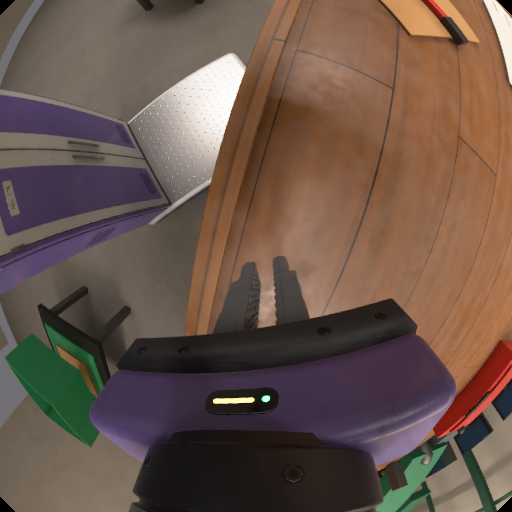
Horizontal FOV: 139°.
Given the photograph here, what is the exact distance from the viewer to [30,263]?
244mm

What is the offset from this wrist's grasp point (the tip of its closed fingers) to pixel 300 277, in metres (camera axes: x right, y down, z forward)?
(0.049, 0.014, 0.086)

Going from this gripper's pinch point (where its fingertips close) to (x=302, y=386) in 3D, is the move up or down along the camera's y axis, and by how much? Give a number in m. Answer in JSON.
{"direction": "down", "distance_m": 0.018}

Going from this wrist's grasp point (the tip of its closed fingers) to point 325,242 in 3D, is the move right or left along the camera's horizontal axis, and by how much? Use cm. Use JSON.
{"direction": "right", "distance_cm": 7.7}

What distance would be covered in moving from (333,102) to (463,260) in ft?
1.11

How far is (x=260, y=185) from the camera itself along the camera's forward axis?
23.7 centimetres

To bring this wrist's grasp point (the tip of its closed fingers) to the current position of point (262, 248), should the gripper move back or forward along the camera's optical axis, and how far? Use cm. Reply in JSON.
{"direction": "forward", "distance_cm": 7.7}

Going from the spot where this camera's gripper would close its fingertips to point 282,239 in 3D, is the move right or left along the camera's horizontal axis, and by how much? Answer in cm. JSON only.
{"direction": "right", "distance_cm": 2.3}

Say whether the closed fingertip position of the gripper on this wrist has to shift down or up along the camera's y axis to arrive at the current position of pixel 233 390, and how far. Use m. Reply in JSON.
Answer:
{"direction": "down", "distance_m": 0.021}

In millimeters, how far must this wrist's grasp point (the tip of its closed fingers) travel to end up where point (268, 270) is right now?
86

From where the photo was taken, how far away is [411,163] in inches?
8.33

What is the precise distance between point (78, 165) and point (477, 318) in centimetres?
106.8

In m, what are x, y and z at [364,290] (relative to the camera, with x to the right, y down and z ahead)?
(0.155, 0.049, 0.272)

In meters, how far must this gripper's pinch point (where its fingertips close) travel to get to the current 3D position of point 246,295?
0.06

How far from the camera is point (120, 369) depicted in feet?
0.21

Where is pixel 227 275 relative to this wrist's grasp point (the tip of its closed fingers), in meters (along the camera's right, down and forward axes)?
(-0.047, 0.012, 0.091)

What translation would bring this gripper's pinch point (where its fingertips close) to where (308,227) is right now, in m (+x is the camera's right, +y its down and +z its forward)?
(0.054, -0.048, 0.065)

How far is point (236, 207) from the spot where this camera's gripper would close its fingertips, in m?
0.10

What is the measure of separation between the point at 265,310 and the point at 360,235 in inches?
6.45

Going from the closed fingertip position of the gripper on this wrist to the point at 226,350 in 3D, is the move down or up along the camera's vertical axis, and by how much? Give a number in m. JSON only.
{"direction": "down", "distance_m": 0.018}
